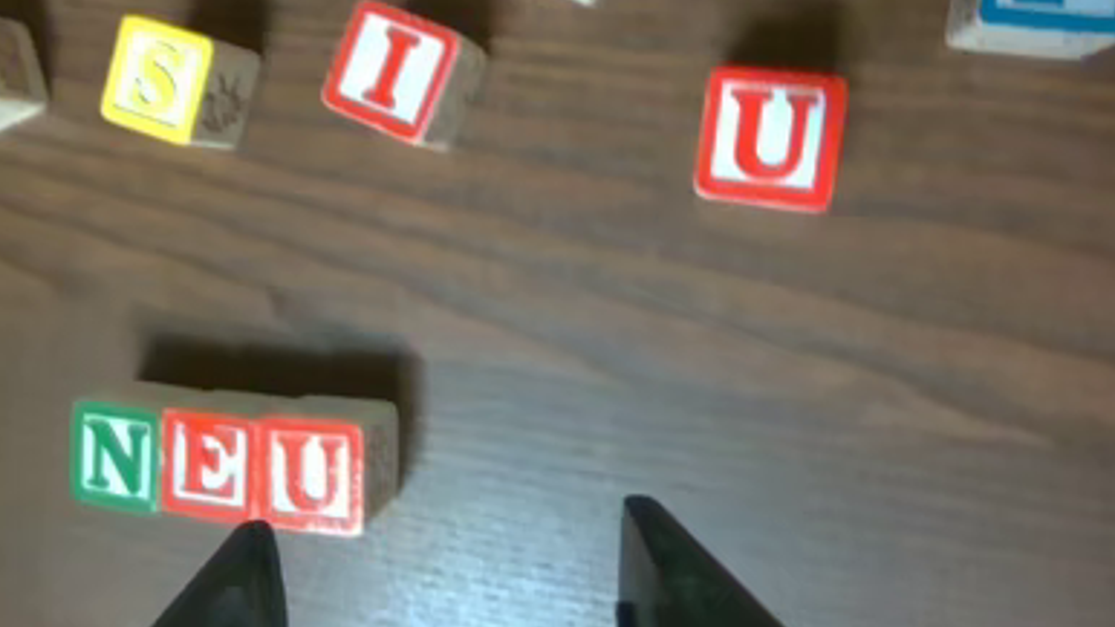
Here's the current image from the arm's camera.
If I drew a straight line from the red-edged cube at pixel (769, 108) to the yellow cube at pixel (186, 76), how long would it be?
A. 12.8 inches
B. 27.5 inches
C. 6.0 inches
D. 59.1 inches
C.
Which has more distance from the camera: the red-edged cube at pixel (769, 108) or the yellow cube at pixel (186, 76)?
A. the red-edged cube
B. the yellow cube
B.
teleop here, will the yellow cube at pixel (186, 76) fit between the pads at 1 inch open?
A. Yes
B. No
B.
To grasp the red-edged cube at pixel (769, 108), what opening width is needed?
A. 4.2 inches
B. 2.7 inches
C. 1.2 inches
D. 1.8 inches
C.
